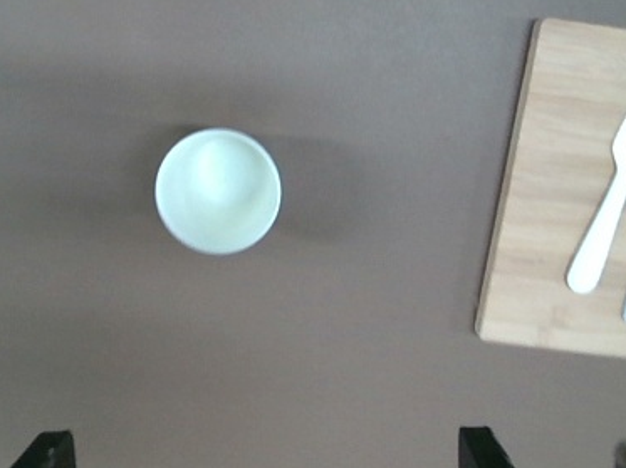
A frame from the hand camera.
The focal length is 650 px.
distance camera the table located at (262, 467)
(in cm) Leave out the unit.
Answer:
52.8
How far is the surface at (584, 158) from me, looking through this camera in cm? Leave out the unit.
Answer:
45.9
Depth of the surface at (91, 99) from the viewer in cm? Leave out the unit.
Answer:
45.6
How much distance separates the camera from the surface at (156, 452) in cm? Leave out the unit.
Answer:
52.3
